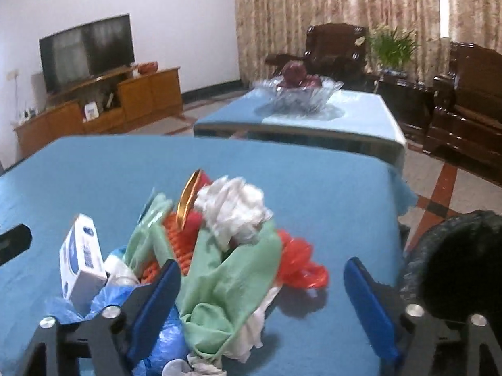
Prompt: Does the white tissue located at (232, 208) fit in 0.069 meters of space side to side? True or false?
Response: true

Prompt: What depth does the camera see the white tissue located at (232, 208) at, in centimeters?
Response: 18.7 centimeters

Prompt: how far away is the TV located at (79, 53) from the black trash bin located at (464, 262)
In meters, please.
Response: 3.143 meters

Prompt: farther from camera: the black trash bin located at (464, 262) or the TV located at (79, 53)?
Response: the TV

